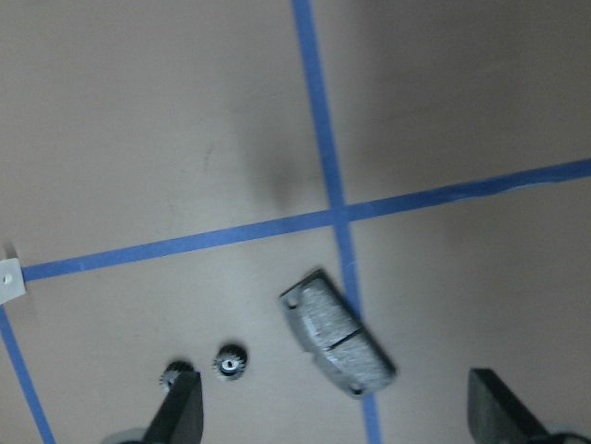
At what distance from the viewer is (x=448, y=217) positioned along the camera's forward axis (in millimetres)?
257

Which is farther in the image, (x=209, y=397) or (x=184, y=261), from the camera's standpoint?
(x=209, y=397)

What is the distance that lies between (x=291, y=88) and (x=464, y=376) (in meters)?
0.212

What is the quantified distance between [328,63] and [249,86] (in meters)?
0.046

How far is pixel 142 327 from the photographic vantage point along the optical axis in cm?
29.3

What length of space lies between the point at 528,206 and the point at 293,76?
0.154 m

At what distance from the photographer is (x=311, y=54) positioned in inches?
9.43

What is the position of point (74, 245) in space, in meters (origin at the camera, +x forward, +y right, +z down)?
(0.281, -0.142, 0.015)

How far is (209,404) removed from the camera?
30.5 cm

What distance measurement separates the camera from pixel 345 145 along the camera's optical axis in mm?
251

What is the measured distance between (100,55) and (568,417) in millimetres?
370

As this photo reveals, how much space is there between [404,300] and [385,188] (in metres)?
0.073

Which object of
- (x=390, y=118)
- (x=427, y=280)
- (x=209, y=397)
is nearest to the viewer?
(x=390, y=118)

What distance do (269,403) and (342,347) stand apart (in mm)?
71

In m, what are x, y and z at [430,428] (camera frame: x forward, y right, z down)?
(0.296, 0.092, 0.141)

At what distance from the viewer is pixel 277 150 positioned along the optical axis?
0.255 meters

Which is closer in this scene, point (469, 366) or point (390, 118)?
point (390, 118)

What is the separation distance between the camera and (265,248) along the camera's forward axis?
27.2cm

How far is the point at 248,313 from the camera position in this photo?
0.284m

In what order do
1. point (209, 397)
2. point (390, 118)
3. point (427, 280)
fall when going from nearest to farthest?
point (390, 118), point (427, 280), point (209, 397)

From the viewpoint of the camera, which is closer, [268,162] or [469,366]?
[268,162]

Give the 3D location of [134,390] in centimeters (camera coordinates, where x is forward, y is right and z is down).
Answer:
(30.7, -11.3, 11.9)

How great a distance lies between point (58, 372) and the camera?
0.308 meters
